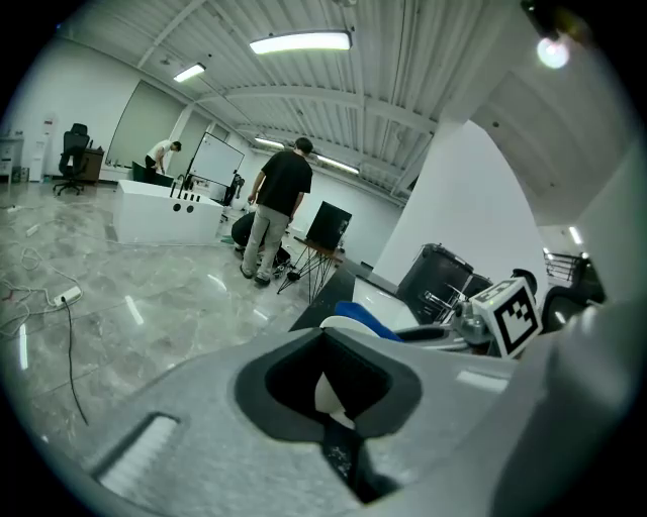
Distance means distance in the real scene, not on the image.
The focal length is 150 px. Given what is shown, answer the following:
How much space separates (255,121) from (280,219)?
4.305 m

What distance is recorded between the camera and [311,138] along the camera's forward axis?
3.543 meters

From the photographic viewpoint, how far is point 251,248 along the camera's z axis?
1741 millimetres

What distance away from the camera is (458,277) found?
1.230 meters

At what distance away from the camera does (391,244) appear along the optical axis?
1.415 metres

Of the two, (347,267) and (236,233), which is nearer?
(347,267)

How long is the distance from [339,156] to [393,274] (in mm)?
3768

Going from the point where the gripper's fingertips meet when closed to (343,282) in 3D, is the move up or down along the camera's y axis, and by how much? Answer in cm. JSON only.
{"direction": "down", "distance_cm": 3.9}

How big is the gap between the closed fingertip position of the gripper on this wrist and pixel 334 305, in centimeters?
24.2

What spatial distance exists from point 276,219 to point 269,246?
35.4 centimetres

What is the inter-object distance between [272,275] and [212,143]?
9.956ft

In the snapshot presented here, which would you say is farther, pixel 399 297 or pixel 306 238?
pixel 306 238

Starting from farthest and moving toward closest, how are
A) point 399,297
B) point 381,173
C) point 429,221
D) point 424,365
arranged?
point 381,173 > point 429,221 > point 399,297 > point 424,365

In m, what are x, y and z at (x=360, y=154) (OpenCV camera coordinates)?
(0.931, -2.538, 3.338)

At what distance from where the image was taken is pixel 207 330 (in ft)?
3.045

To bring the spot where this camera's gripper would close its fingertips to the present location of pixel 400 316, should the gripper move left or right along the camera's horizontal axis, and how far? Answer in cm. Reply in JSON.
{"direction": "right", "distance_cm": 29.1}

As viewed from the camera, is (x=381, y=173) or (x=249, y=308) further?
(x=381, y=173)

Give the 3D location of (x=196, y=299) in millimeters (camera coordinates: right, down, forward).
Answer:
(-1137, 389, 1114)

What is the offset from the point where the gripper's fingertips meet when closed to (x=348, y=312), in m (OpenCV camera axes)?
(0.023, 0.016, 0.070)

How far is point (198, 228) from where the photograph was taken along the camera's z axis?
188.6 cm

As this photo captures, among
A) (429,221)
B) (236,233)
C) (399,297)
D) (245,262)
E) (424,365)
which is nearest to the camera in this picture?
(424,365)

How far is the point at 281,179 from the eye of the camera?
1.504m

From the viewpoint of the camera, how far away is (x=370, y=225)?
13.423ft

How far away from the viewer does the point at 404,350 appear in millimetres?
64

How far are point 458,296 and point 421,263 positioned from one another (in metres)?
1.207

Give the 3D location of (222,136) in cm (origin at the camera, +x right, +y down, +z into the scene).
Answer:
(-327.0, -392.1, 367.4)

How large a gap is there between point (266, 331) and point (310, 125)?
4.219 meters
